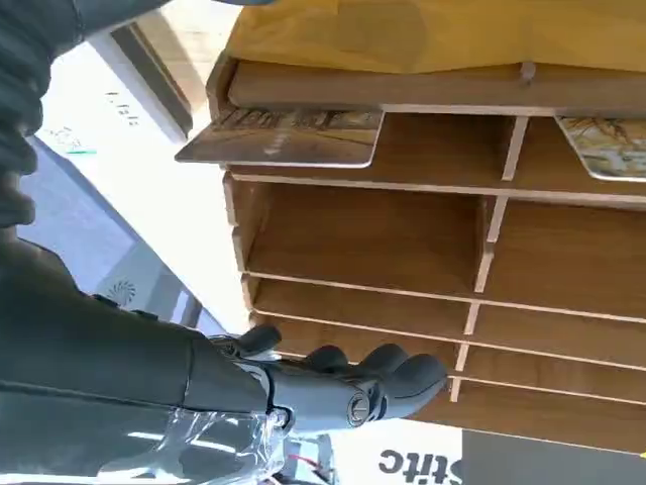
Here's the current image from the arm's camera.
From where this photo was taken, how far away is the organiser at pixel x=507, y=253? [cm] Approximately 18.4 cm.
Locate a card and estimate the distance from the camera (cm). x=286, y=138, 12.5 cm
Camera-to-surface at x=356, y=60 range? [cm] Approximately 14.6 cm.
